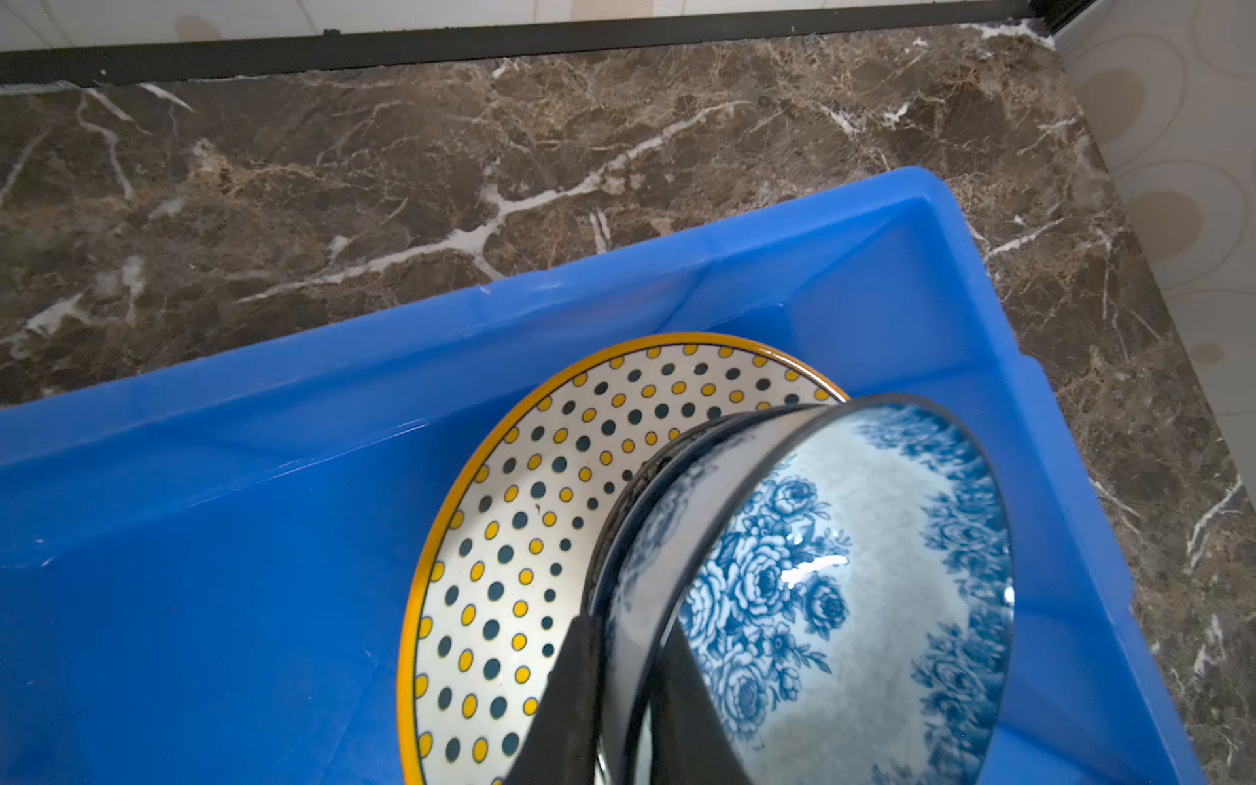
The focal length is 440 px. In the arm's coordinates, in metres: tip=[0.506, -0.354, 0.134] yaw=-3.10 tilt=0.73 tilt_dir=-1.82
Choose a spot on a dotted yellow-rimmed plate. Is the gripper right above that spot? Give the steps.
Dotted yellow-rimmed plate: at (507, 551)
Going straight down, the gripper lands at: (618, 647)
Gap right in the image ≈ -0.023 m
Gap up in the image ≈ 0.012 m
Image right, in the arm's axes = (cos(yaw), sin(yaw)) = (cos(-3.10), sin(-3.10)) = (-0.999, -0.042)
Image up, in the arm's axes = (-sin(yaw), cos(yaw)) = (0.042, -0.999)
Move = gap right × image right + gap up × image up = -0.023 × (-0.999, -0.042) + 0.012 × (0.042, -0.999) = (0.023, -0.011) m
New position = tip + move = (0.506, -0.354) + (0.023, -0.011) = (0.529, -0.365) m
Length of the move = √(0.023² + (-0.011)²) = 0.025 m
Lined up (within 0.02 m)? 0.025 ≥ 0.02, so no
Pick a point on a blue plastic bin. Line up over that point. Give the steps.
Blue plastic bin: at (220, 494)
Going straight down, the gripper lands at: (618, 647)
Gap right in the image ≈ -0.132 m
Gap up in the image ≈ 0.033 m
Image right, in the arm's axes = (cos(yaw), sin(yaw)) = (cos(-3.10), sin(-3.10)) = (-0.999, -0.042)
Image up, in the arm's axes = (-sin(yaw), cos(yaw)) = (0.042, -0.999)
Move = gap right × image right + gap up × image up = -0.132 × (-0.999, -0.042) + 0.033 × (0.042, -0.999) = (0.133, -0.027) m
New position = tip + move = (0.506, -0.354) + (0.133, -0.027) = (0.639, -0.381) m
Length of the move = √(0.133² + (-0.027)²) = 0.136 m
Already lined up (within 0.02 m)? 0.136 ≥ 0.02, so no
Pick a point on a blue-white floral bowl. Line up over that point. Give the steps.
Blue-white floral bowl: at (821, 551)
Going straight down, the gripper lands at: (618, 647)
Gap right in the image ≈ 0.069 m
Gap up in the image ≈ 0.014 m
Image right, in the arm's axes = (cos(yaw), sin(yaw)) = (cos(-3.10), sin(-3.10)) = (-0.999, -0.042)
Image up, in the arm's axes = (-sin(yaw), cos(yaw)) = (0.042, -0.999)
Move = gap right × image right + gap up × image up = 0.069 × (-0.999, -0.042) + 0.014 × (0.042, -0.999) = (-0.068, -0.017) m
New position = tip + move = (0.506, -0.354) + (-0.068, -0.017) = (0.438, -0.371) m
Length of the move = √((-0.068)² + (-0.017)²) = 0.070 m
Already lined up (within 0.02 m)? 0.070 ≥ 0.02, so no
